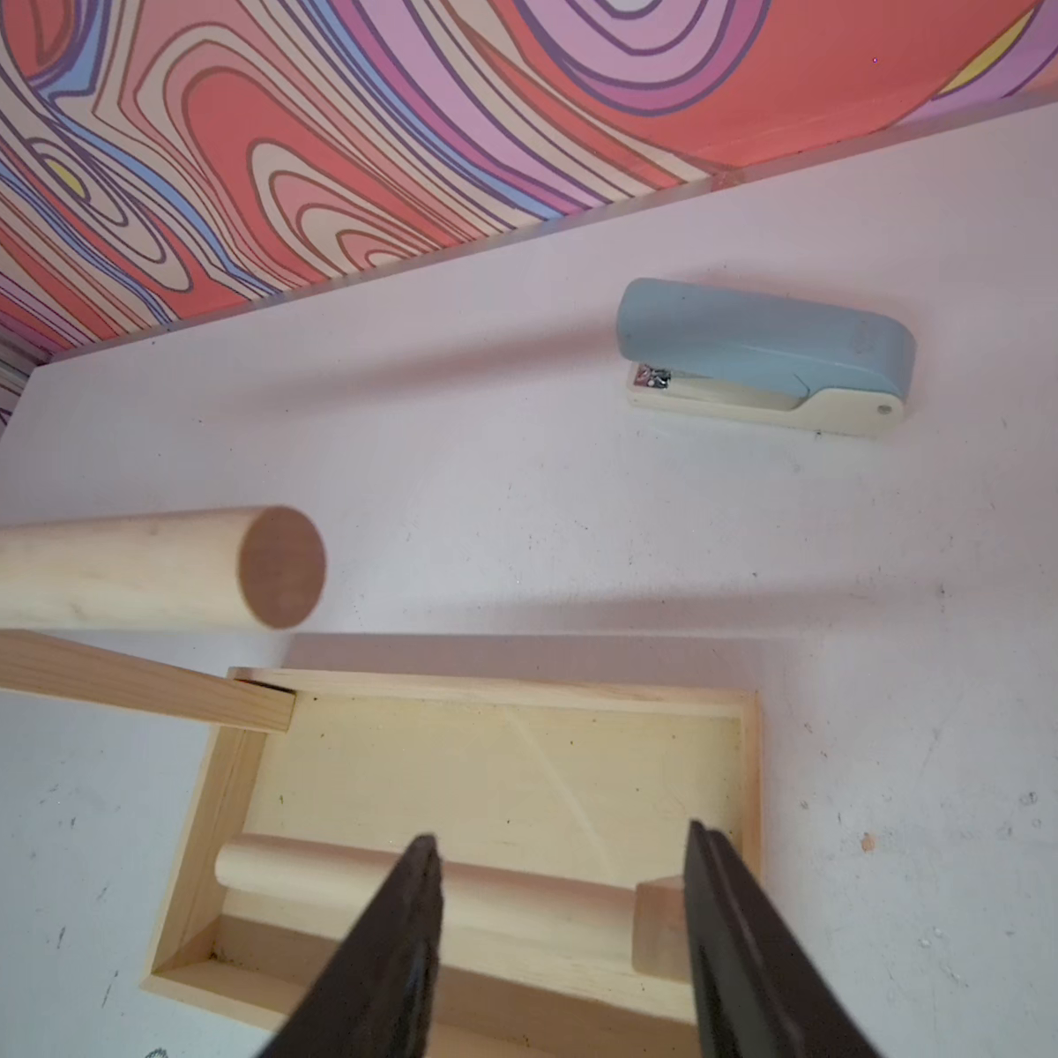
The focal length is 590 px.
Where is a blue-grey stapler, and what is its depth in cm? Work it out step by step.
Pixel: (756, 358)
Edge pixels: (618, 338), (910, 380)
Size in the image = √((910 - 618)² + (380 - 338)²) = 295 px
Physical size ≈ 14.4 cm
Distance from the camera = focal length × physical size / size in the image = 590 × 14.4 / 295 = 28.8 cm
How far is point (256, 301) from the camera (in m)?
0.589
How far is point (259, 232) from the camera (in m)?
0.521
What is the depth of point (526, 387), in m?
0.405
